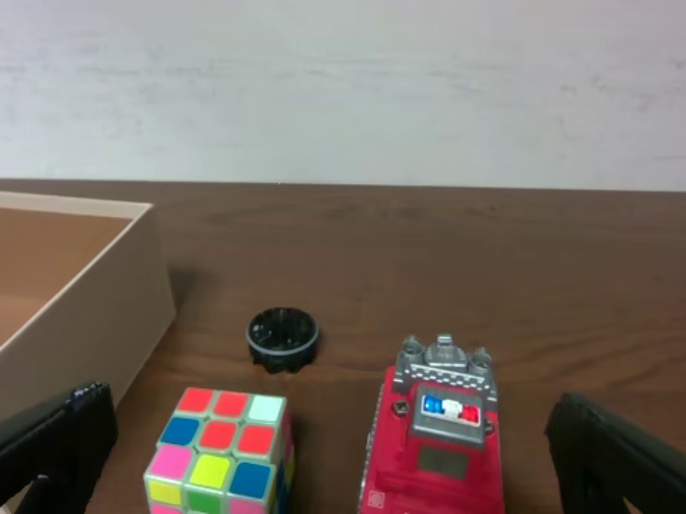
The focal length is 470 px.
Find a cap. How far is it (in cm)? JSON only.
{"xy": [285, 336], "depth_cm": 33.9}
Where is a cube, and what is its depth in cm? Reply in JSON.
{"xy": [217, 450], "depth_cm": 21.2}
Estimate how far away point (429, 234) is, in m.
0.510
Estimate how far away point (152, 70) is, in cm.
54.9
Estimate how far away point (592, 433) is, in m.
0.081
